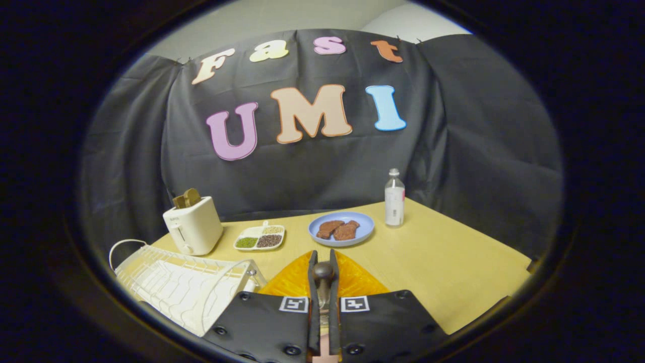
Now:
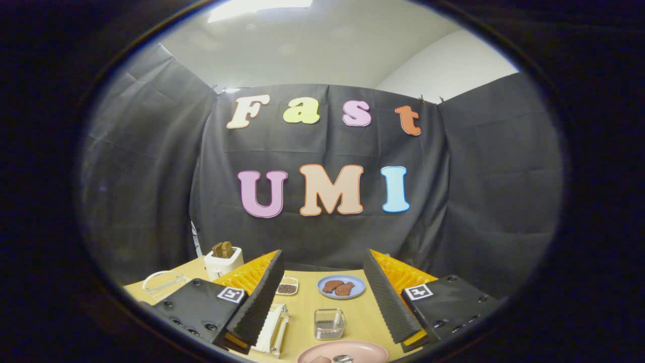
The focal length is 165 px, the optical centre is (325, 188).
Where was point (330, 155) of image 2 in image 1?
[304, 79]
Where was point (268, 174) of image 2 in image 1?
[237, 109]
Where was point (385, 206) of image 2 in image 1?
[377, 125]
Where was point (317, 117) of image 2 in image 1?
[286, 51]
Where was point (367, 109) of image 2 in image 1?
[339, 41]
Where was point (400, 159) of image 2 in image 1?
[385, 80]
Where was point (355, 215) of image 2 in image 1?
[344, 137]
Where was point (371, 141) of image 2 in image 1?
[348, 64]
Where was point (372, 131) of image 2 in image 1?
[348, 57]
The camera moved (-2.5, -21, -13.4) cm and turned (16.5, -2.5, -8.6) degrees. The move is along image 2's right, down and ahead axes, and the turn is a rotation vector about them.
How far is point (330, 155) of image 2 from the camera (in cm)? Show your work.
Same point in image 1: (304, 79)
Lens distortion: too large to triangulate
Depth ≈ 99.7 cm
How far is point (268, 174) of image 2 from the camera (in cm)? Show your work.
Same point in image 1: (237, 109)
Lens distortion: too large to triangulate
Depth ≈ 94.5 cm
